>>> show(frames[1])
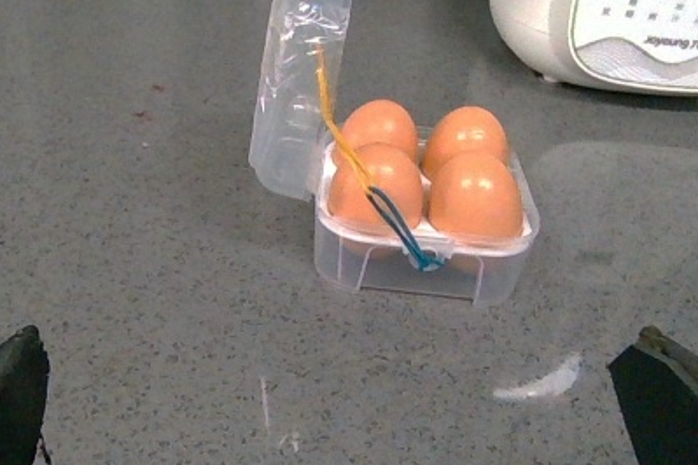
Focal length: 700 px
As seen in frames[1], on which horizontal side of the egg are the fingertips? left
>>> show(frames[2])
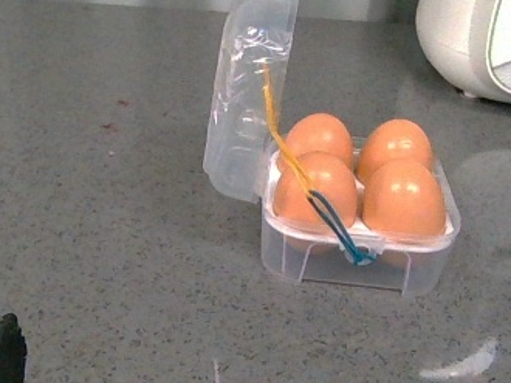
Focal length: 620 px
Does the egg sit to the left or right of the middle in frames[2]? right
